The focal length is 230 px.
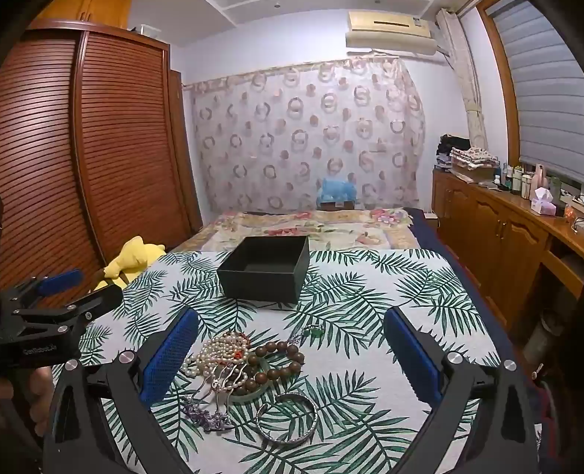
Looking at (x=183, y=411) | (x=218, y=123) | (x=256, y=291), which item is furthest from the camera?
(x=218, y=123)

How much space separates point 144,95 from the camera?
3.069 ft

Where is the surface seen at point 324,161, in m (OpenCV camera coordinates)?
(0.307, -0.723, 2.097)

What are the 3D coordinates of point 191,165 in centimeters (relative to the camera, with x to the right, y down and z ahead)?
(-111.9, -80.1, 228.3)

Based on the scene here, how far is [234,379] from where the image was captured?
20.7cm

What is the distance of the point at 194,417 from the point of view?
168mm

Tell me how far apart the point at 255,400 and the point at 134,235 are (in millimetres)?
1129

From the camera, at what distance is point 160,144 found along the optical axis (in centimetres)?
115.4

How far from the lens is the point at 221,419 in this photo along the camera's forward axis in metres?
0.171

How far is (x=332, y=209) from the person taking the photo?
6.474ft

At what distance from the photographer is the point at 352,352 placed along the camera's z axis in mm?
243

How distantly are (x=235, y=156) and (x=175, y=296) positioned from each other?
81.40 inches

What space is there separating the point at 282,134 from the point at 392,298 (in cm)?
204.9

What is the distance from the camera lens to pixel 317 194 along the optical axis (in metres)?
2.227

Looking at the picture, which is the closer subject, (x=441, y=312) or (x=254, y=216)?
(x=441, y=312)

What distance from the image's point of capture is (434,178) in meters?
1.877

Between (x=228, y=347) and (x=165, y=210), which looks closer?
(x=228, y=347)

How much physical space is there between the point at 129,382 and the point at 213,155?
2480 mm

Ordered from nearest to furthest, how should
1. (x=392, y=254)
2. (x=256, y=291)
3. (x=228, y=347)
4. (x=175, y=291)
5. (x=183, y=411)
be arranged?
(x=183, y=411) → (x=228, y=347) → (x=256, y=291) → (x=175, y=291) → (x=392, y=254)

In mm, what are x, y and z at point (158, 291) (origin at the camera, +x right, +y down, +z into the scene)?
(-273, 110, 399)

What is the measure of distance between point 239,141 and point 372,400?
2.331 metres

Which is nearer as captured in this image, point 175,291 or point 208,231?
point 175,291

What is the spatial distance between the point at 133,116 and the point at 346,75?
179.7cm
